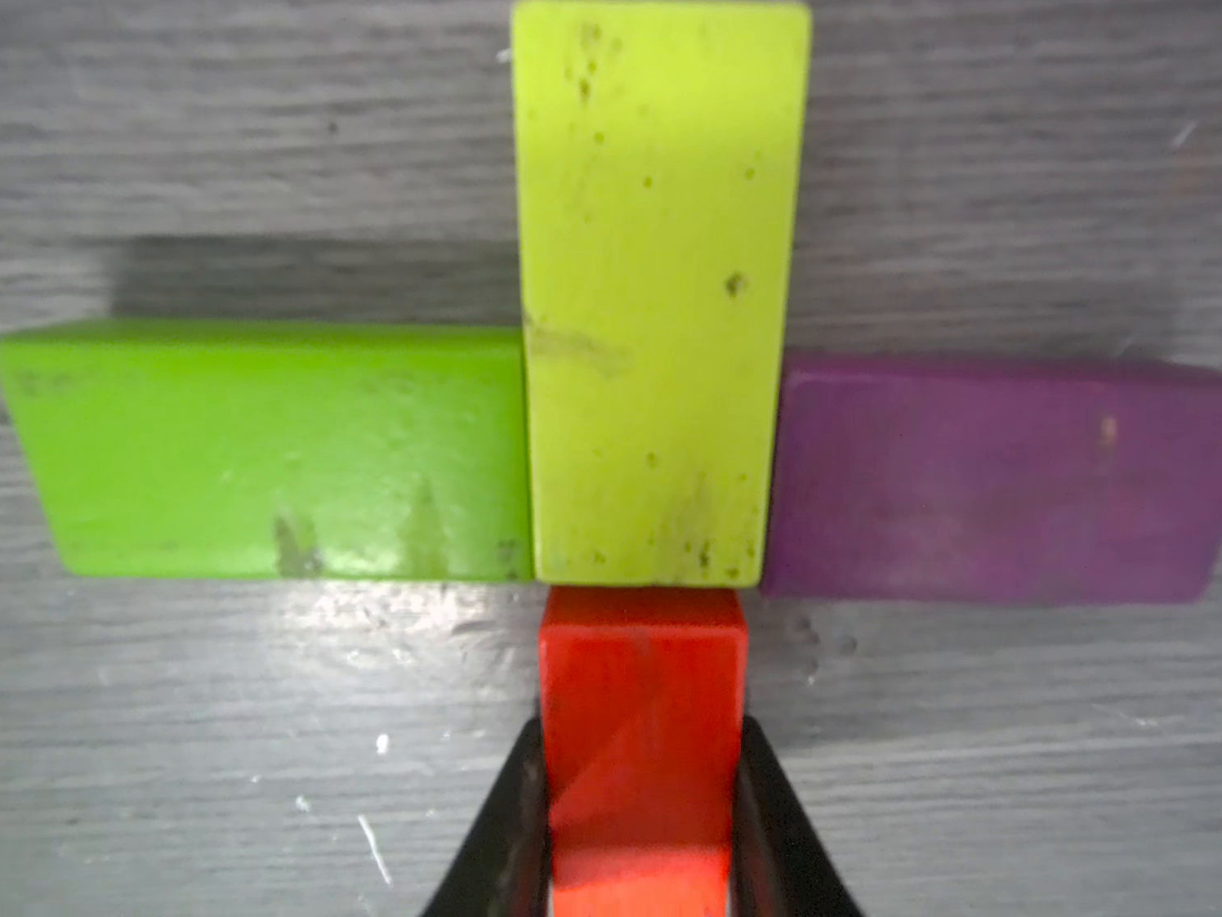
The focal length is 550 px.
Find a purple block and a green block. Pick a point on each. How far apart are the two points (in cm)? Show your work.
Purple block: pixel (1011, 489), depth ≈ 6.7 cm
Green block: pixel (274, 454), depth ≈ 6.5 cm
Gap in the image plane ≈ 8.8 cm
Depth gap = 6.7 - 6.5 = 0.2 cm
Straight-line distance = √(gap in the image plane² + depth gap²) = √(8.8² + 0.2²) = 8.8 cm
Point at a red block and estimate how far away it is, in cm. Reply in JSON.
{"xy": [644, 674], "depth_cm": 7.2}
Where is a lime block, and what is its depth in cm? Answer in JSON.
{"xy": [656, 292], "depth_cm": 5.8}
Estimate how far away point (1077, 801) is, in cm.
9.6
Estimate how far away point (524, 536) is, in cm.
6.7
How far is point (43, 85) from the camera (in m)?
0.064
